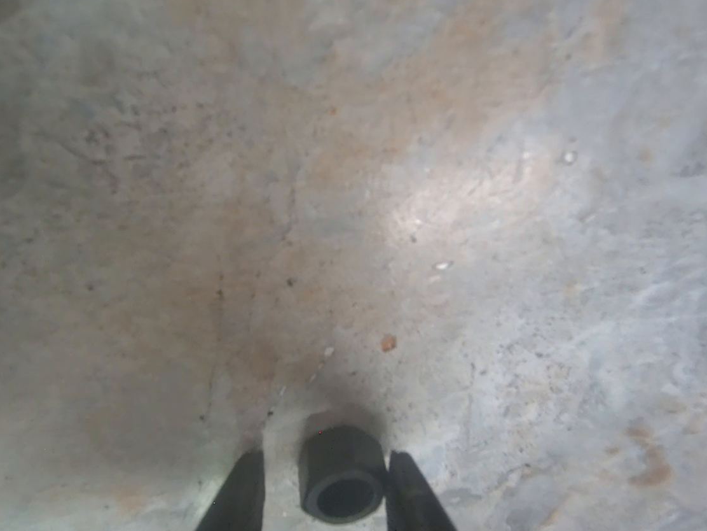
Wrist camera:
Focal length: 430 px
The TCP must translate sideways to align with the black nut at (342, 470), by 0.004 m right.
